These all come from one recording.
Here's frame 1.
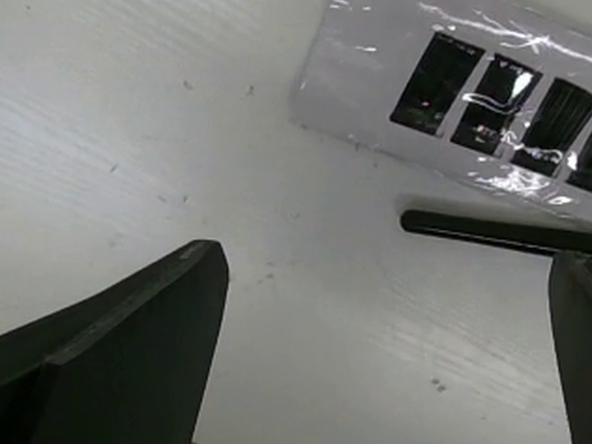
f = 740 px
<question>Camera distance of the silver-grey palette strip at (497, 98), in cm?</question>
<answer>31.5 cm from the camera.</answer>
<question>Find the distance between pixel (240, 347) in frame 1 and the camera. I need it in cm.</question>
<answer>36.3 cm.</answer>
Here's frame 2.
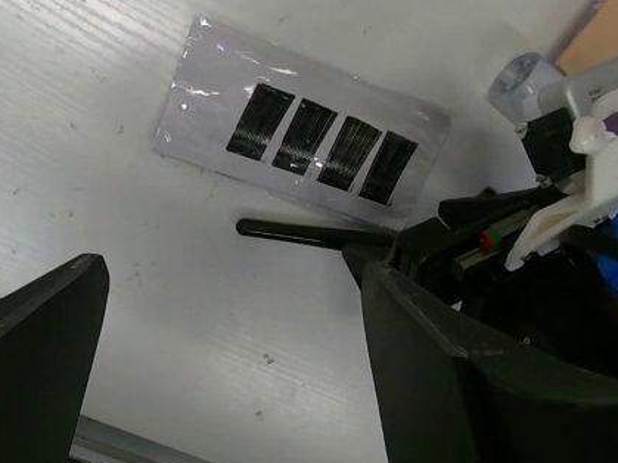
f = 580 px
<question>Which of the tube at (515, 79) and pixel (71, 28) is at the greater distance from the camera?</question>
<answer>It's the tube at (515, 79).</answer>
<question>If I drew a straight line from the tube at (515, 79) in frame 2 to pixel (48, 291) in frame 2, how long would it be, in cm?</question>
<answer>32.3 cm or so.</answer>
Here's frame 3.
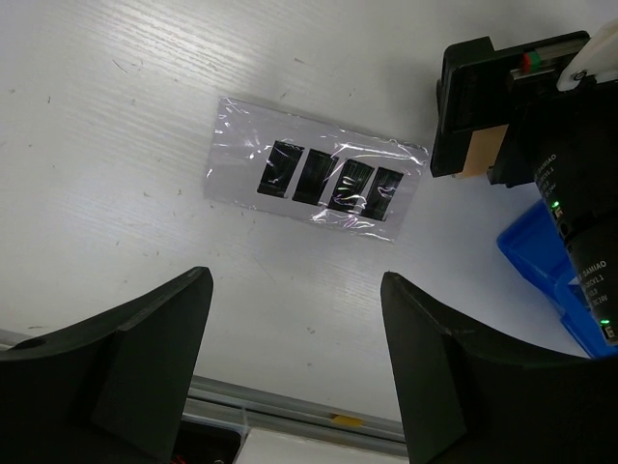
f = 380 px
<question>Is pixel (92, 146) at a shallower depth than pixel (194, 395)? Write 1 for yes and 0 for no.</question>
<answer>1</answer>
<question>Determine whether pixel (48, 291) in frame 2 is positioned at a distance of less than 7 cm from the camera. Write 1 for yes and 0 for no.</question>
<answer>0</answer>
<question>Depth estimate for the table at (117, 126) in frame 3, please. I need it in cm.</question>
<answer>It's 27.7 cm away.</answer>
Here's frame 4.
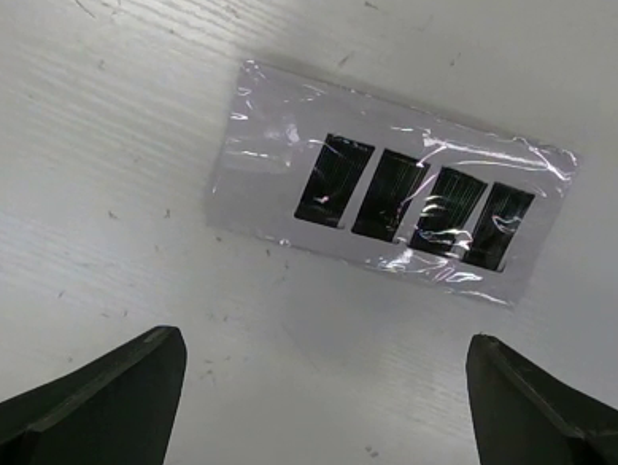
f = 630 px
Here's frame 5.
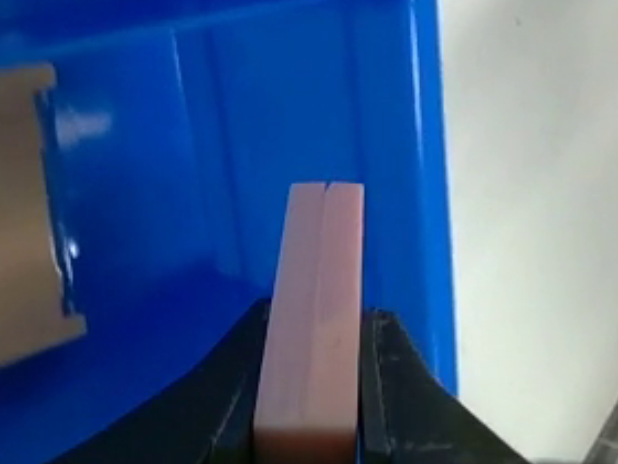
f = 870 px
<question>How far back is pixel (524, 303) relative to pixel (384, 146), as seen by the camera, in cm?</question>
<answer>By about 22.8 cm.</answer>
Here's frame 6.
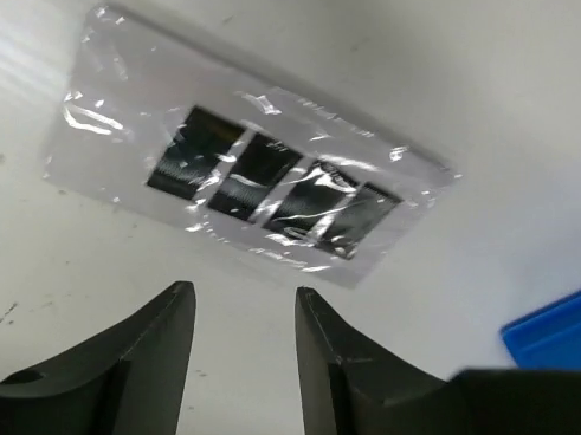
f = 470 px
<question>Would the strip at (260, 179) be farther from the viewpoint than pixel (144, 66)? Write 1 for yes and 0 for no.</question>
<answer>1</answer>
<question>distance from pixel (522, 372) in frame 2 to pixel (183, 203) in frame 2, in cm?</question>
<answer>About 28.0 cm.</answer>
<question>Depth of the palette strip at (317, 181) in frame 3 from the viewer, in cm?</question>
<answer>Maybe 30.8 cm.</answer>
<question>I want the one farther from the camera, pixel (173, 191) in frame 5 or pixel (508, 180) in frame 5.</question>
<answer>That's pixel (508, 180) in frame 5.</answer>
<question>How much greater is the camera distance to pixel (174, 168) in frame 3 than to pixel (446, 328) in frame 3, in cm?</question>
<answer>That's about 20.5 cm.</answer>
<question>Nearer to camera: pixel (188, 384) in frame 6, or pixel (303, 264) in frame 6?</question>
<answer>It's pixel (303, 264) in frame 6.</answer>
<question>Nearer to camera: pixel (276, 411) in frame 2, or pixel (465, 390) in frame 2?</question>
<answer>Pixel (465, 390) in frame 2 is in front.</answer>
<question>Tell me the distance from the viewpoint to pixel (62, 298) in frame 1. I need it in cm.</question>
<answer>Somewhere near 35.5 cm.</answer>
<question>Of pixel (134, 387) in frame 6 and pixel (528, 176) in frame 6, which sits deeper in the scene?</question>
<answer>I think pixel (528, 176) in frame 6.</answer>
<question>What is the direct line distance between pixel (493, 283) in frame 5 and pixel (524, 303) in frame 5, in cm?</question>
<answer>3.6 cm</answer>
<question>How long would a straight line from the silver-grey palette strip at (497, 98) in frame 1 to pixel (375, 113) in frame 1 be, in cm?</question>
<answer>That's roughly 5.4 cm.</answer>
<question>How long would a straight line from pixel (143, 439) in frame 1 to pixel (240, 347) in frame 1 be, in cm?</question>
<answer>It comes to 25.1 cm.</answer>
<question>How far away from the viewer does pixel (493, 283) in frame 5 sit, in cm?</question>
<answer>40.0 cm or so.</answer>
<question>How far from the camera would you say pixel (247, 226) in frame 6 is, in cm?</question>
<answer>The depth is 22.6 cm.</answer>
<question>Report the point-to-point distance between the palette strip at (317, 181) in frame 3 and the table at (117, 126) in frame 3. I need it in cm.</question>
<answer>Just about 15.5 cm.</answer>
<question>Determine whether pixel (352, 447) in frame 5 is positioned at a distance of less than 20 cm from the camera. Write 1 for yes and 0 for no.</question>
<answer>1</answer>
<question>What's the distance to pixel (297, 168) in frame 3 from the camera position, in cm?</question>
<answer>It's 30.2 cm away.</answer>
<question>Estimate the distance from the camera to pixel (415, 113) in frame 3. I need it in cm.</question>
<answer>That's 29.8 cm.</answer>
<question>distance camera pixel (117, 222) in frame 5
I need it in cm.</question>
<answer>The camera is 23.0 cm from pixel (117, 222) in frame 5.</answer>
